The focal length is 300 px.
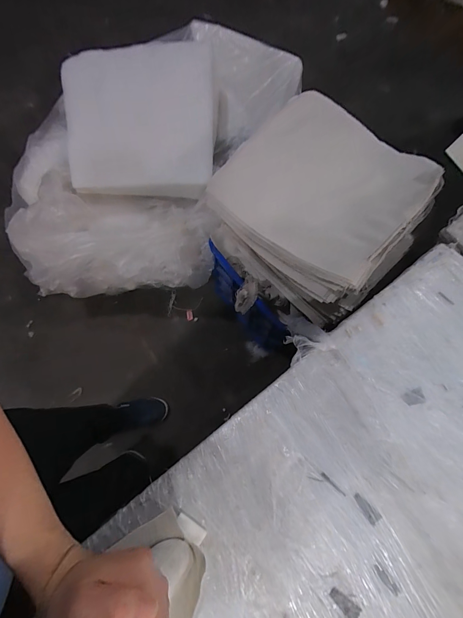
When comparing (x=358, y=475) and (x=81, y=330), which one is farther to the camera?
(x=81, y=330)

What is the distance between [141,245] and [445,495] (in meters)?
0.998

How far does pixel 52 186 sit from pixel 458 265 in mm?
1249

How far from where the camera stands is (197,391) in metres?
1.236

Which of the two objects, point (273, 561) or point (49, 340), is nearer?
point (273, 561)

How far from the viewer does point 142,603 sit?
25.6cm

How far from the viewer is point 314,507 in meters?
0.517

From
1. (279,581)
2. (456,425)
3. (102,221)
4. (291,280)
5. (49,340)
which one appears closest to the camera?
(279,581)

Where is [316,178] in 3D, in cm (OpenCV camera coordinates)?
(24.5, -37.4, 85.0)

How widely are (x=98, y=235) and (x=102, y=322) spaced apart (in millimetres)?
443

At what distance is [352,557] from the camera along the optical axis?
49.1 cm

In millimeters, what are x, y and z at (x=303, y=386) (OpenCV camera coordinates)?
(144, 155, 590)

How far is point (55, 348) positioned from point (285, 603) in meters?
1.182

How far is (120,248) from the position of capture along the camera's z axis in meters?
1.012

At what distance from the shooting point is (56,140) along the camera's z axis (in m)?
1.142

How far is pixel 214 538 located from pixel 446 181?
3.212 feet

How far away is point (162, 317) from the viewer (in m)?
1.286

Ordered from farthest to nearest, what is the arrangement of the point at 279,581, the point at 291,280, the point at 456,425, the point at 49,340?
1. the point at 49,340
2. the point at 291,280
3. the point at 456,425
4. the point at 279,581

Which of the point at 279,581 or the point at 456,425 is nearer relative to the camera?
the point at 279,581

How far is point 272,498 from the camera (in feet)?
1.708

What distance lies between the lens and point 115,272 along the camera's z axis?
3.327 feet

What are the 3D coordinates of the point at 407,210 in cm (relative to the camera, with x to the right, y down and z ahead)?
(43.7, -24.3, 73.2)

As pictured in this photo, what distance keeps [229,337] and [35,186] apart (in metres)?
0.922
